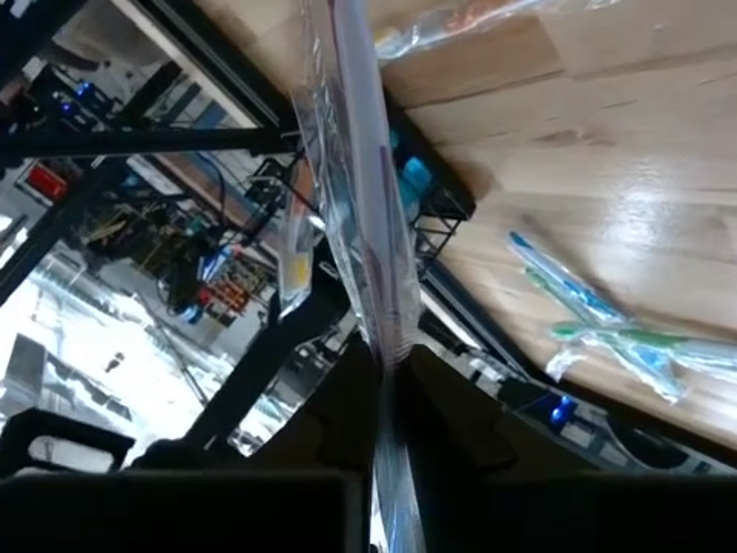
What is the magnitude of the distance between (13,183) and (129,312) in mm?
988

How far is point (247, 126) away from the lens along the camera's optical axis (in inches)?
20.00

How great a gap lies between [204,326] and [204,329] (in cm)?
1.8

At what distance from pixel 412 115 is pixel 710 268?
0.217m

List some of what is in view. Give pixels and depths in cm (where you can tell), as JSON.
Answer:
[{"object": "clear-wrapped toothbrush", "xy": [350, 183]}, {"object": "wrapper", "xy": [386, 332], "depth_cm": 10.0}]

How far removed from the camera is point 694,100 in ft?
0.703

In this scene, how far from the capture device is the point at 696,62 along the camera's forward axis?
0.653 feet

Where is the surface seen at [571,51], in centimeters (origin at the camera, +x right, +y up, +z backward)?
(9.4, 10.4, -23.2)

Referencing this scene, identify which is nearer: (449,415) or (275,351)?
(449,415)

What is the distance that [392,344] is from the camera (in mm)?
99

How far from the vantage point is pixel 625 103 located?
238mm

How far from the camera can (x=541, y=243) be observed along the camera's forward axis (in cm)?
41.4

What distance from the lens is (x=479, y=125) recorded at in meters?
0.326

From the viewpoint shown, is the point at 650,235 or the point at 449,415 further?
the point at 650,235

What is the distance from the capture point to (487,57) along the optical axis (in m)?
0.269

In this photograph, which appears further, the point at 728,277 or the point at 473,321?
the point at 473,321

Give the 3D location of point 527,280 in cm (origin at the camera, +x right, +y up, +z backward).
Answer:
(15.8, -0.4, -50.2)

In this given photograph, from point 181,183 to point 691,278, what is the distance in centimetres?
142.7
